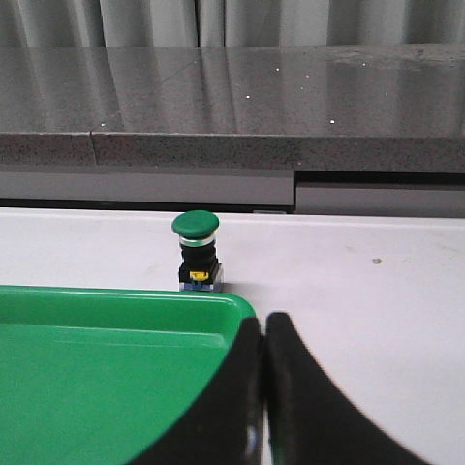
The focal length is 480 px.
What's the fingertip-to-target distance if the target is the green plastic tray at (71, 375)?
10.9 inches
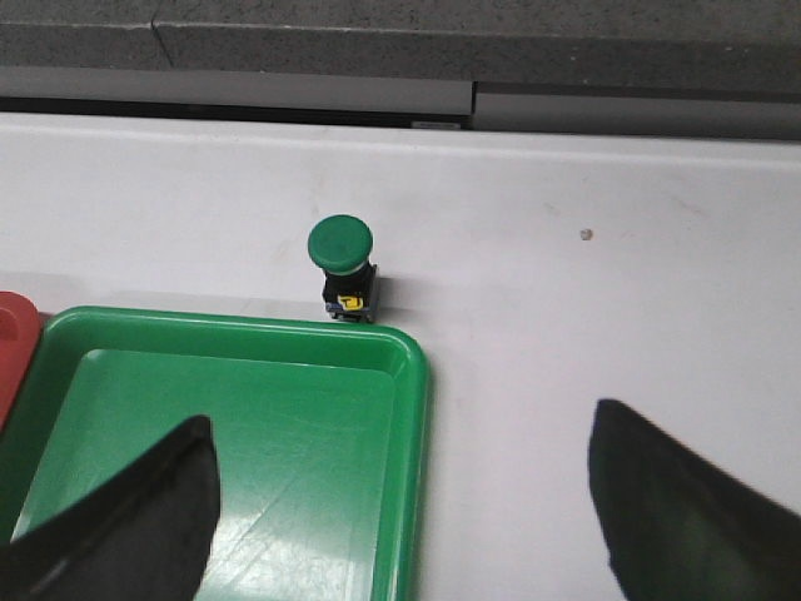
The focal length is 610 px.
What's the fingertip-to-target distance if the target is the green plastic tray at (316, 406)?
11.0 inches
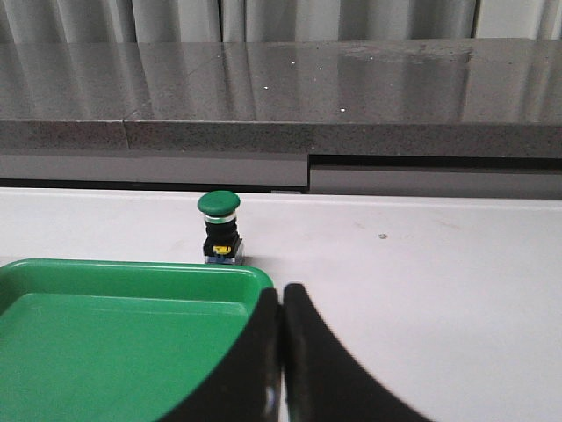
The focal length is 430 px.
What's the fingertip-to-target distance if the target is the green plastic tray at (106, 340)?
10.9 inches
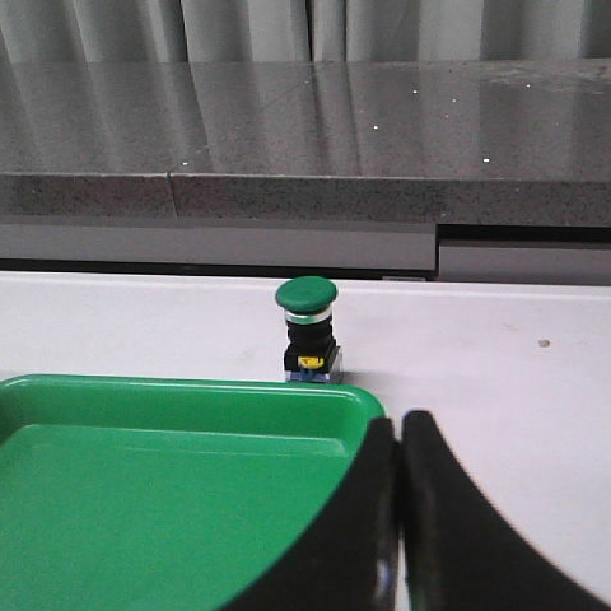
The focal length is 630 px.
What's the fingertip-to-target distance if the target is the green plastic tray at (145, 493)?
10.9 inches
